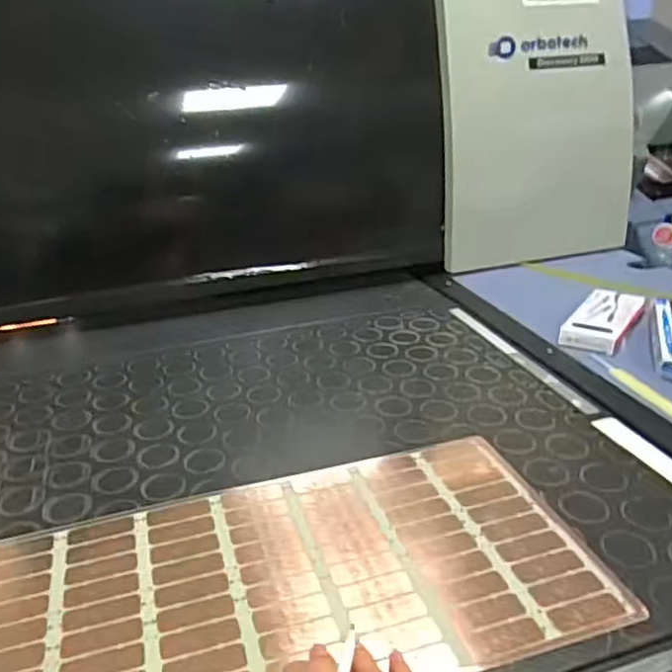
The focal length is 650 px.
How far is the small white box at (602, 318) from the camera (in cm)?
91.5
